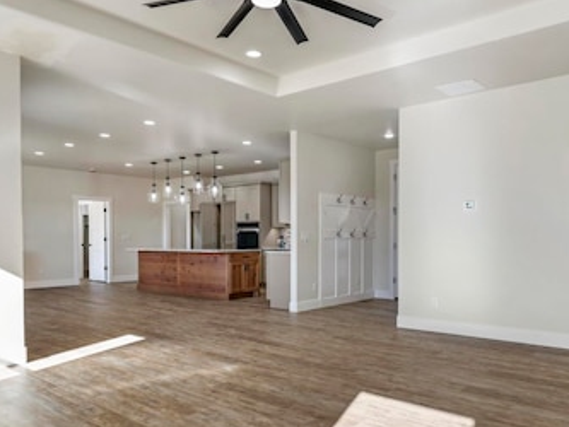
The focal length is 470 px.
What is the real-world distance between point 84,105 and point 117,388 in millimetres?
3868

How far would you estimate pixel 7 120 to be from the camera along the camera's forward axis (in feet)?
14.0

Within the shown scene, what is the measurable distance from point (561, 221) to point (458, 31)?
2.20 metres

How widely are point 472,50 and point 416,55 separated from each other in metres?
0.49

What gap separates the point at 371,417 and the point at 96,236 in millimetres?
10955

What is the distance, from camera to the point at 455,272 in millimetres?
5457

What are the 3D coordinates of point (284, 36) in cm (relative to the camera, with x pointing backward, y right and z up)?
(-440, 1, 155)

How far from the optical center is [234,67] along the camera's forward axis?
16.7ft

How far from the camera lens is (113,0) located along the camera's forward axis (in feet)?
12.6

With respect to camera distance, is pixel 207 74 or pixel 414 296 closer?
pixel 207 74

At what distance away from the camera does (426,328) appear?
5.61 meters

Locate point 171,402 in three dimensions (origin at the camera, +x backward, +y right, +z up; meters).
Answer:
(-3.19, -0.79, -1.33)

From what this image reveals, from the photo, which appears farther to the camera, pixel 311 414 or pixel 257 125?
pixel 257 125

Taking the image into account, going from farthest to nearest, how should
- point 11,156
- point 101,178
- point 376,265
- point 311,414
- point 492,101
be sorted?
1. point 101,178
2. point 376,265
3. point 492,101
4. point 11,156
5. point 311,414

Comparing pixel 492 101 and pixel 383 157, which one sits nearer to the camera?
pixel 492 101

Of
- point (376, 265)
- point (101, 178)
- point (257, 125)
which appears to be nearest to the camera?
point (257, 125)

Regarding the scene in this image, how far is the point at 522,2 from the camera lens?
12.4ft

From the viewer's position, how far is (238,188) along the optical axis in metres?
12.0

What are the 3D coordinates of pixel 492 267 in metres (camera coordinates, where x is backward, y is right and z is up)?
(-5.19, 2.35, -0.62)

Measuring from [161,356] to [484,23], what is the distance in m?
4.12

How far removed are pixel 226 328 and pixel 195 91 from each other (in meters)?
2.84

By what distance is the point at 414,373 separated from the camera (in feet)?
12.5

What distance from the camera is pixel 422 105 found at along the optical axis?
19.1 feet
